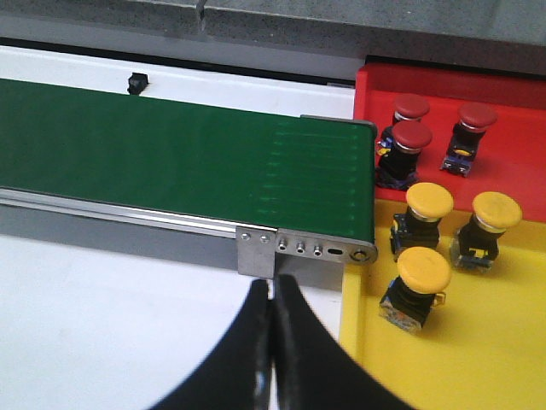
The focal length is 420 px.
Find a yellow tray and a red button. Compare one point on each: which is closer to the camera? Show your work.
Yellow tray: at (476, 356), depth ~ 33.6 cm
Red button: at (410, 134), depth ~ 40.5 cm
Comparison: 33.6 < 40.5
Answer: yellow tray
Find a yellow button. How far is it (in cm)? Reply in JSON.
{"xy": [423, 269], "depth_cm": 30.5}
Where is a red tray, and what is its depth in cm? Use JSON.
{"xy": [508, 166], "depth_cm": 48.9}
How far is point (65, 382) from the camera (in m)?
0.321
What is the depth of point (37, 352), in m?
0.337
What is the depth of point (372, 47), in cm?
54.1
